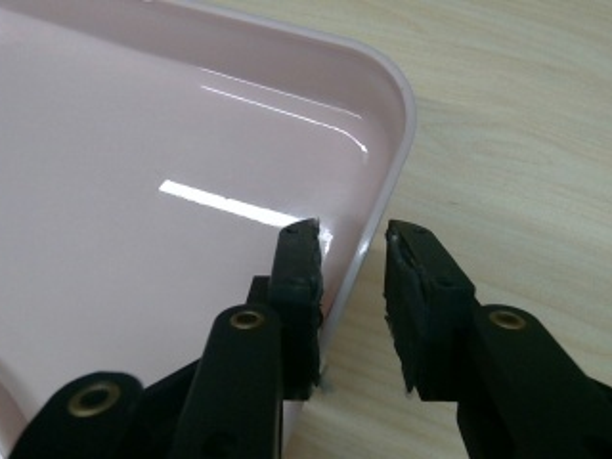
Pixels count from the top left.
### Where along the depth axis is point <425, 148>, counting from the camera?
8.1in.

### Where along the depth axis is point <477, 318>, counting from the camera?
2.9in.

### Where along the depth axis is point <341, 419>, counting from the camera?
7.5in.

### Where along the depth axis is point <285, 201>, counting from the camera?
7.1in.

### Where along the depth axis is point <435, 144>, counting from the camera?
8.1in.

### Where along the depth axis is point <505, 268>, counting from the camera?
7.4in.

